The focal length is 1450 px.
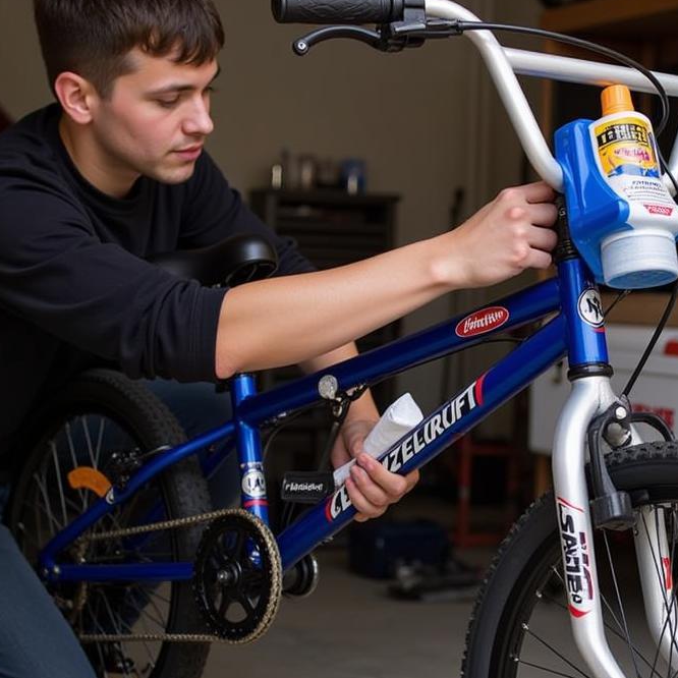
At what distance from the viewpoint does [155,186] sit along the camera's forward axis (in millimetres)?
2154

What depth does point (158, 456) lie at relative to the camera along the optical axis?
2.10 m

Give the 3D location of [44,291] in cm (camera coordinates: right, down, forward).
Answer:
(-35, -6, 174)

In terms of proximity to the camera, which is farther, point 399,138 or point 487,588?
point 399,138

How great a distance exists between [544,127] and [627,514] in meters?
2.88

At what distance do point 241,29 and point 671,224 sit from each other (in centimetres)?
524

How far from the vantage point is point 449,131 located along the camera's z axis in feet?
22.5

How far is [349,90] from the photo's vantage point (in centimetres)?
668

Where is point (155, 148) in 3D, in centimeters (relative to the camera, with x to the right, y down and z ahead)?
(-24, -25, 189)

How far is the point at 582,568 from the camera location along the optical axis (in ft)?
4.96

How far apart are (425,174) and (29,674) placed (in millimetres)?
5079

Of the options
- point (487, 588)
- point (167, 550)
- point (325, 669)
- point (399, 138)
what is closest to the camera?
point (487, 588)

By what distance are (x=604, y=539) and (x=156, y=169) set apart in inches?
29.9

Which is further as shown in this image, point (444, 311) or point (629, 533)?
point (444, 311)

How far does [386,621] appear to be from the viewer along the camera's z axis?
3.48 metres

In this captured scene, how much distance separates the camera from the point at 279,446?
640 cm

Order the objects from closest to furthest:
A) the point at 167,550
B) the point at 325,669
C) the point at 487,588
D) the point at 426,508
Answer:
the point at 487,588, the point at 167,550, the point at 325,669, the point at 426,508

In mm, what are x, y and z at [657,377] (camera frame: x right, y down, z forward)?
(734, 88, 3322)

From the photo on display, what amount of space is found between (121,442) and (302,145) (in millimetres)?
4463

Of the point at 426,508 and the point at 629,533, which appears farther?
the point at 426,508

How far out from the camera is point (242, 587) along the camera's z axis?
1920 mm

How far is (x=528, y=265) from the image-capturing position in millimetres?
1496

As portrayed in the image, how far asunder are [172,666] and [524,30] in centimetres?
108
